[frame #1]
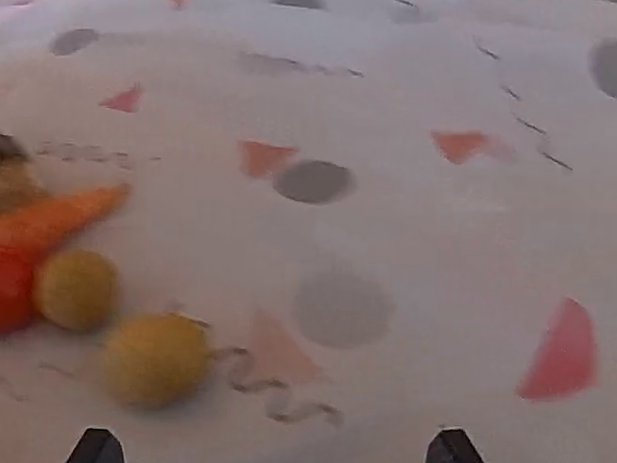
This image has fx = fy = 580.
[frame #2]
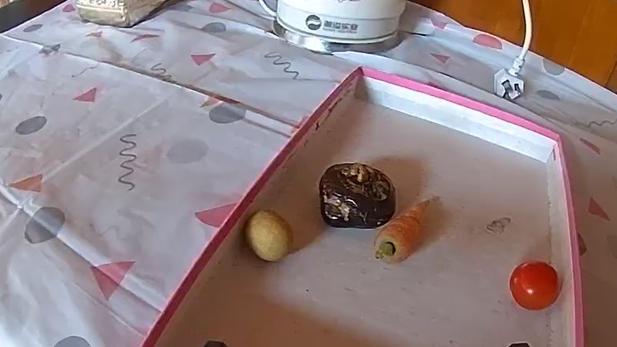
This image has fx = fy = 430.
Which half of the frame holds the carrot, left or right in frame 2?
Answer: Right.
